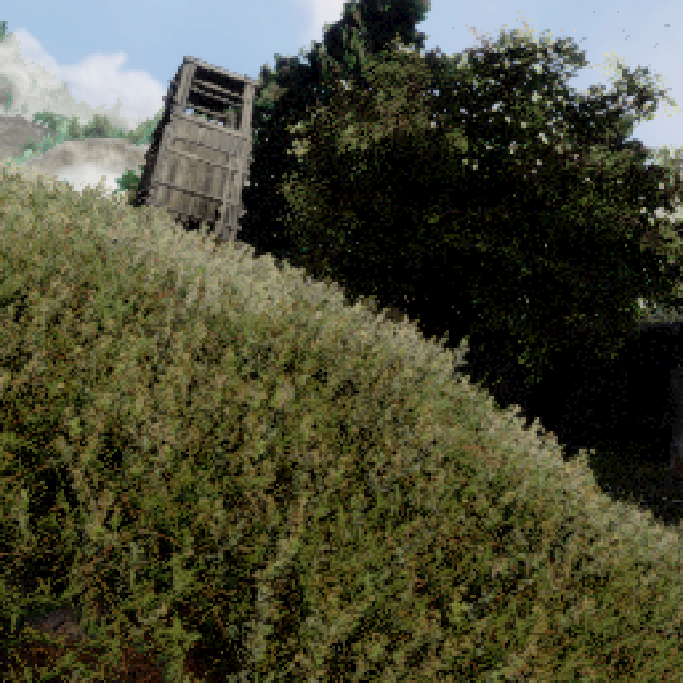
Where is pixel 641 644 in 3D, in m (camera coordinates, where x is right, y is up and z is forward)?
(0.68, -0.69, 1.98)

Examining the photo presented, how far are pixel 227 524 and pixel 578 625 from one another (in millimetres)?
830

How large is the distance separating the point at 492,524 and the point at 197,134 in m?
31.8

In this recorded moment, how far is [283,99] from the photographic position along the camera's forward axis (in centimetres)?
3870

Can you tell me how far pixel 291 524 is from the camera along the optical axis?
1557mm

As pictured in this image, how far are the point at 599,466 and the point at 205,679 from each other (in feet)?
42.7

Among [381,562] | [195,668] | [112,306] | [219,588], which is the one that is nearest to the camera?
[195,668]

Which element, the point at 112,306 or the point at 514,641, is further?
the point at 112,306

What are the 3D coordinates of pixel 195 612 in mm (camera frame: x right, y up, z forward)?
(-268, -488, 1523)

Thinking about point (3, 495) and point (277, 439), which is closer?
point (3, 495)

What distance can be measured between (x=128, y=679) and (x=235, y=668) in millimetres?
188

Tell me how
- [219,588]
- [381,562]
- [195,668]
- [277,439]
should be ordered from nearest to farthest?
[195,668] < [219,588] < [381,562] < [277,439]

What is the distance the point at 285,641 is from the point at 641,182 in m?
13.3

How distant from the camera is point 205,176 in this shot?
32182 millimetres

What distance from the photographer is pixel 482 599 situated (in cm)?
172

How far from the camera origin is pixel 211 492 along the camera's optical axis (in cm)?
172

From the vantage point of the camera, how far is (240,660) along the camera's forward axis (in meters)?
1.49

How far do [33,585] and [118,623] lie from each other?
0.24 m

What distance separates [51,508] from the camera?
1565 mm

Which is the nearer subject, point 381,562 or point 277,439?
point 381,562

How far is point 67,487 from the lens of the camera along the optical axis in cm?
164

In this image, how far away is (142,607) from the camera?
1.50m

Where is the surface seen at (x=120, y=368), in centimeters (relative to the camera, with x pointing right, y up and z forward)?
(-50, -6, 190)
